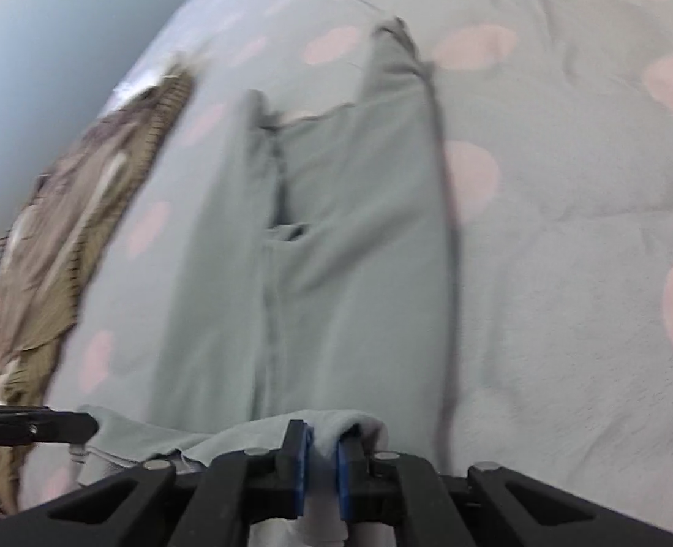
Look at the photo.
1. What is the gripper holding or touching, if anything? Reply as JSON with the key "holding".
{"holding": "the edge of a grey-green garment"}
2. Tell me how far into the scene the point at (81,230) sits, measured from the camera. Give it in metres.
Roughly 0.537 m.
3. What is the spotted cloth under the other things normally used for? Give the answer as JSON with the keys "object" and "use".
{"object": "spotted cloth", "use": "covering a bed or other surface"}
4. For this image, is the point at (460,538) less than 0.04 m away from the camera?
no
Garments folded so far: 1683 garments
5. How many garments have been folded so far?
So far, 1683 garments have been folded.
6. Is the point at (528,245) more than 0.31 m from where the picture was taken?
no
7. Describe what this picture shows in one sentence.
A black gripper is pinching the edge of a grey-green garment laid on a pale bedspread with pink spots, with a brownish piece of fabric off to the left.
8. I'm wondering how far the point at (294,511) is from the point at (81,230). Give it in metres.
Approximately 0.565 m.
